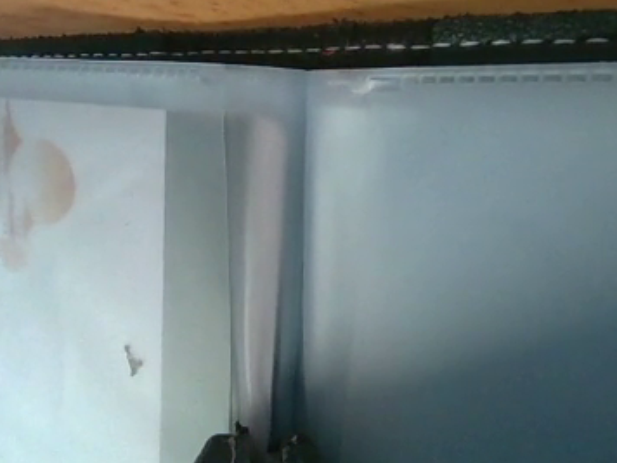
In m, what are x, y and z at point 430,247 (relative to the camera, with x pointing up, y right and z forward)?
(-0.002, 0.014, 0.078)

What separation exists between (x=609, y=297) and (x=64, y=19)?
0.092m

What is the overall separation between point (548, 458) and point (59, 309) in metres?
0.071

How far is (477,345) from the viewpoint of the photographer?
7.8cm

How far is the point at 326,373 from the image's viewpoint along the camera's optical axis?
87mm

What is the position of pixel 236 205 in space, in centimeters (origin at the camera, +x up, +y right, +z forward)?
(0.3, -0.9, 8.7)

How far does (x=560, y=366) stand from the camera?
7.5cm

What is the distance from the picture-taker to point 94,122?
96mm

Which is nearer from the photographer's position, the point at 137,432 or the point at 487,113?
the point at 487,113

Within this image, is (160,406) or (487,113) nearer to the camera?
(487,113)

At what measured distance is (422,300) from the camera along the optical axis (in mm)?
80

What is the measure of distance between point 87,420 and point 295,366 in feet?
0.125

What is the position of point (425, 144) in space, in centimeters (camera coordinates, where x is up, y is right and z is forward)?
(1.0, 1.3, 7.7)

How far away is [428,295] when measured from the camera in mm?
79

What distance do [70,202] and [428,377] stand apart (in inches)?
2.25

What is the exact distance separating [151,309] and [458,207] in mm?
45

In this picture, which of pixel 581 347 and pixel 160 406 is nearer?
pixel 581 347

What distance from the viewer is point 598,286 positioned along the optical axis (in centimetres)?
7.2

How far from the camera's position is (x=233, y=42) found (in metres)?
0.093

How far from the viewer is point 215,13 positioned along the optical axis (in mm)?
96
